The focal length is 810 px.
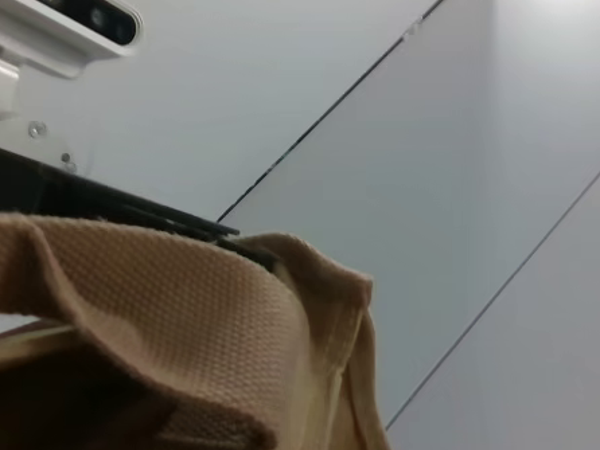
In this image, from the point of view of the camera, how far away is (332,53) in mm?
1028

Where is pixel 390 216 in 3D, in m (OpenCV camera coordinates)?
(0.095, -0.008, 0.855)

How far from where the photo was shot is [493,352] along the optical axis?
68.2cm

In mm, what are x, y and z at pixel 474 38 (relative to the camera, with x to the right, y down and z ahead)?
(206, -221, 980)

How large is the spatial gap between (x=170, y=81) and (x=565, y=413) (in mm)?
561

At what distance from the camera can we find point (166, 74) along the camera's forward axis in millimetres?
927

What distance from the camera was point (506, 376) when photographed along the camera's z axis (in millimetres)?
659

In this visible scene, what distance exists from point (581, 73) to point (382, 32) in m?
0.293

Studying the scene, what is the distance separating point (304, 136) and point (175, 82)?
184 millimetres

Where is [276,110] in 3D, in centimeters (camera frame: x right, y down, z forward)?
(-2.9, -14.1, 100.7)

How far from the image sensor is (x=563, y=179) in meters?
0.772

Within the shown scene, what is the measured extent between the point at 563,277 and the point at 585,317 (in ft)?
0.158

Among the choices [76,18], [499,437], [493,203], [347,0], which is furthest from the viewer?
[347,0]

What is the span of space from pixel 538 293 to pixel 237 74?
0.454 metres

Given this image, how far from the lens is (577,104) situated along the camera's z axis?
32.50 inches

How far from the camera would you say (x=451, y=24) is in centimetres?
102.1

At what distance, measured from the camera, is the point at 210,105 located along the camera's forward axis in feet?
3.160

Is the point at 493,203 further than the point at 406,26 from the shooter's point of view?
No

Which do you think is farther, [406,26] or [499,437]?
[406,26]

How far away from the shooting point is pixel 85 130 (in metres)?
0.898

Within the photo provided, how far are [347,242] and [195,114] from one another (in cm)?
24.5

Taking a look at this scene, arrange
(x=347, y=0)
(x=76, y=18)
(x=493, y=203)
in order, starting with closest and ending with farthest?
(x=76, y=18) → (x=493, y=203) → (x=347, y=0)

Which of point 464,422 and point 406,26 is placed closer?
point 464,422
